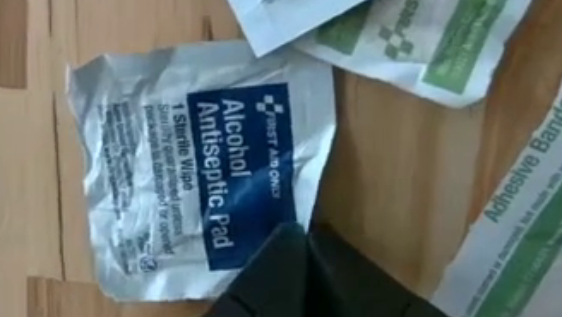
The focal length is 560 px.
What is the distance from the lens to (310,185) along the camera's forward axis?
0.089 metres

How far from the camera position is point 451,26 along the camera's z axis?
81mm

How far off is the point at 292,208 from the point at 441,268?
1.01 inches

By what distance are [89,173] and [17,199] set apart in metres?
0.017

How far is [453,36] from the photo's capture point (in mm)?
81

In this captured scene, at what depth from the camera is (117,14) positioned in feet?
0.295

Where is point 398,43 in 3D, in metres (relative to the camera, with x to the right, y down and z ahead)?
(0.017, -0.017, 0.082)

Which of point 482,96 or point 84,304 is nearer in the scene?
point 482,96

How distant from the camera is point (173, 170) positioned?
9.1 cm

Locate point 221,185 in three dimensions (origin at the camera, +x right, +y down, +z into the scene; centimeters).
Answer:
(-1.0, 0.5, 9.1)

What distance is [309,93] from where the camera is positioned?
86 mm

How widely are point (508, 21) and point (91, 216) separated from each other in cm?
7.4

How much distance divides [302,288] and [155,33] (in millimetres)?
47

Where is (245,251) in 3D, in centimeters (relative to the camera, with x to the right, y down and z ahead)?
(-0.6, 1.6, 9.3)

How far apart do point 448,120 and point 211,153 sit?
0.037m

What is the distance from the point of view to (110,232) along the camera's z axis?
96 mm

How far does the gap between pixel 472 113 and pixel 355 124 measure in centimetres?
1.7

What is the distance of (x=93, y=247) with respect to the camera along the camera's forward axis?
0.098m

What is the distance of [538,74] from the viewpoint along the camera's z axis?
82mm

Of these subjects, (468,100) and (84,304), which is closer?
(468,100)
